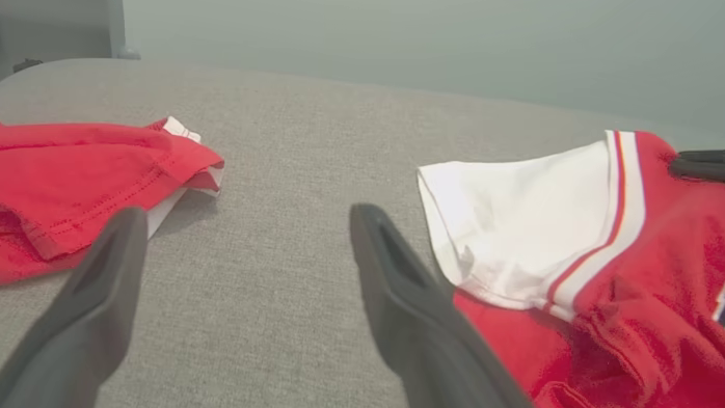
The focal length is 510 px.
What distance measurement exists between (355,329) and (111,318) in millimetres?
187

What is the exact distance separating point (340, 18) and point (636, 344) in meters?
0.64

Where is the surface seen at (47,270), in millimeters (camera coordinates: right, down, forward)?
(-158, 35, 234)

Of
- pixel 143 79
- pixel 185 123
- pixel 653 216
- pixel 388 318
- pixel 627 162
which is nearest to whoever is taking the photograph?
pixel 388 318

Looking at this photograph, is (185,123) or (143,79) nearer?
(185,123)

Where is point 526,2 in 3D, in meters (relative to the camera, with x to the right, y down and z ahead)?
(0.224, -0.281, 0.754)

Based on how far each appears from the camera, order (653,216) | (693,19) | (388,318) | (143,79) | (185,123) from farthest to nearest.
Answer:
(693,19)
(143,79)
(185,123)
(653,216)
(388,318)

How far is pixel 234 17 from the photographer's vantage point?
0.77 meters

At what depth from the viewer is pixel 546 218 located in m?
0.31

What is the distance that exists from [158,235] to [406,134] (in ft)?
0.71

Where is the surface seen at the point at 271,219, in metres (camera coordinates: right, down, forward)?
(-0.054, 0.010, 0.301)

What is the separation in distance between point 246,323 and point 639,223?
21.4cm

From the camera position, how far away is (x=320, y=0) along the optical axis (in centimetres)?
75.0

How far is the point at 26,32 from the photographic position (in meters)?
1.44

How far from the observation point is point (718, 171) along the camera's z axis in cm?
31.2

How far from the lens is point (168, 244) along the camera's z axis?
27.0 centimetres

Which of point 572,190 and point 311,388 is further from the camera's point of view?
point 572,190

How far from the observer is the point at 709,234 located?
28.6 cm

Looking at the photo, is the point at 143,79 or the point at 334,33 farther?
the point at 334,33

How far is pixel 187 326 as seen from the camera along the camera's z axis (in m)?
0.24

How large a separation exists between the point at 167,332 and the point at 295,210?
11.1 centimetres

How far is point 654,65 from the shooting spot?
0.81 m

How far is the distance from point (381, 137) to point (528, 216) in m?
0.13
